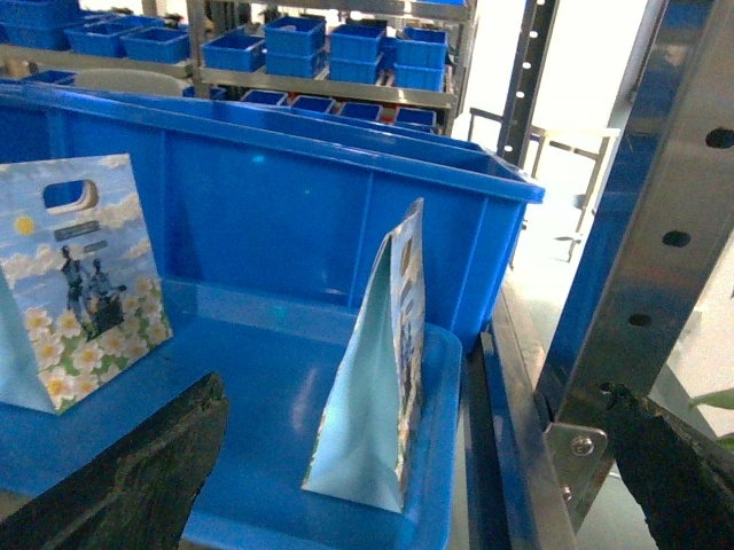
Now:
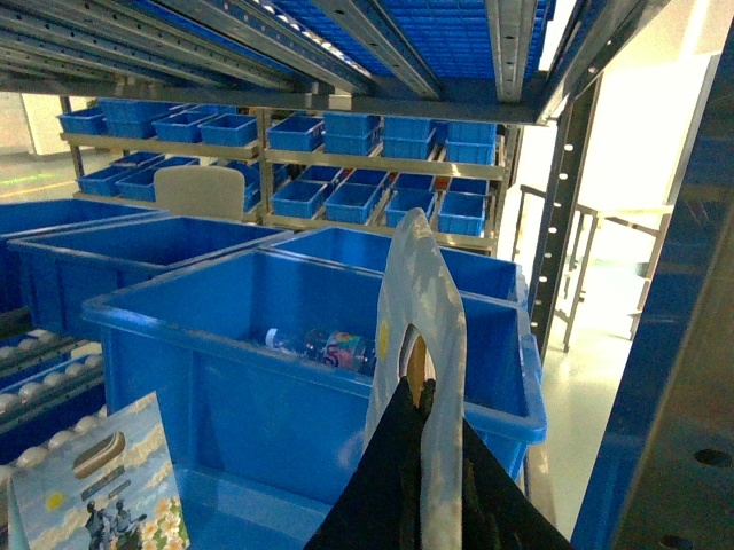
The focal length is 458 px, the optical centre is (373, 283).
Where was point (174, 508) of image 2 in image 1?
[155, 291]
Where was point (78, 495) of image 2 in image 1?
[51, 232]
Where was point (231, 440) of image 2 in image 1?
[210, 241]
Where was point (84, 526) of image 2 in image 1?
[60, 270]
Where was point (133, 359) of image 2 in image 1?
[91, 154]
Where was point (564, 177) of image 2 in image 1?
[530, 35]
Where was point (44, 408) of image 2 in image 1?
out of view
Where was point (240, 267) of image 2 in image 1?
[196, 116]
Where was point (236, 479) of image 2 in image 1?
[217, 286]
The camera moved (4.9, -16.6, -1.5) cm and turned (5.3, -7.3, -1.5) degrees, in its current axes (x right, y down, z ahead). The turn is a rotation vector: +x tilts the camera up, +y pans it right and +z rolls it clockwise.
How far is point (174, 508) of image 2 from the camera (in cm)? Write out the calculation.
In image 1: (155, 291)
Lens distortion: small
With the camera's turn undone = (155, 291) rotated by (-5.3, 7.3, 1.5) degrees = (221, 327)
Parallax in y = 327 − 508 = -181 px
Pixels from centre = 327 − 283 = 44 px
Depth = (focal length × move down − pixels from centre × move ahead) ÷ parallax = (458 × (-16.6) − 44 × (-1.5)) ÷ (-181) = (-7602.8 − (-66)) ÷ (-181) = -7536.8 ÷ (-181) = 41.6 cm
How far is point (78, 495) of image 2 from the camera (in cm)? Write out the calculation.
In image 1: (51, 232)
Lens distortion: small
With the camera's turn undone = (51, 232) rotated by (-5.3, 7.3, 1.5) degrees = (134, 270)
Parallax in y = 270 − 495 = -225 px
Pixels from centre = 270 − 283 = -13 px
Depth = (focal length × move down − pixels from centre × move ahead) ÷ parallax = (458 × (-16.6) − (-13) × (-1.5)) ÷ (-225) = (-7602.8 − 19.5) ÷ (-225) = -7622.3 ÷ (-225) = 33.9 cm
